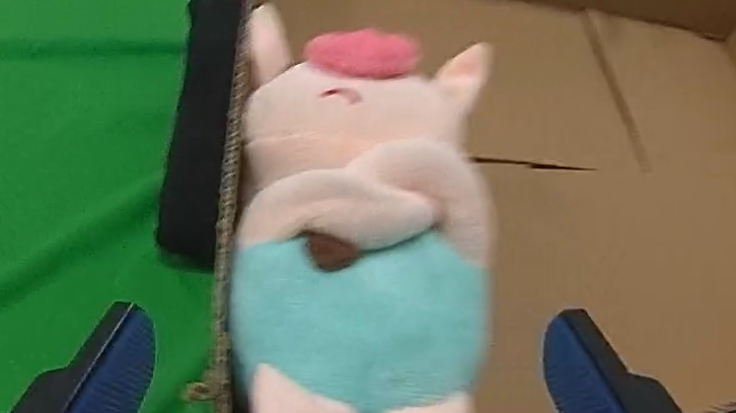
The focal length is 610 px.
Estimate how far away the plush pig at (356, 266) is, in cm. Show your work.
True size ≈ 8.7 cm
Opposite edges: (233, 259), (491, 274)
Apparent size = √((491 − 233)² + (274 − 259)²) = 258 px
Distance = focal length × true size / apparent size = 610 × 8.7 / 258 = 20.6 cm
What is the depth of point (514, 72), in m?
0.403
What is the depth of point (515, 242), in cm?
31.3
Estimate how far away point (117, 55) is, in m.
0.530
